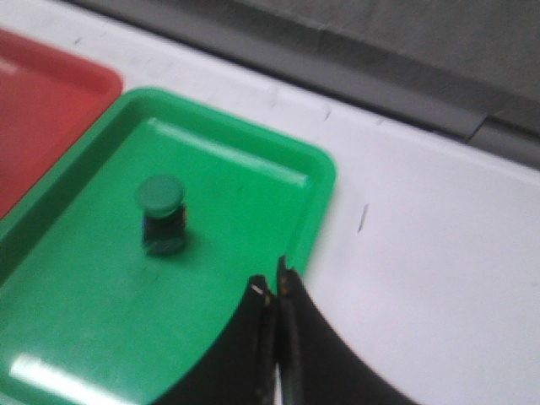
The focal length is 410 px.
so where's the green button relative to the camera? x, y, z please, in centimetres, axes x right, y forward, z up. (-8.7, 33.7, -0.1)
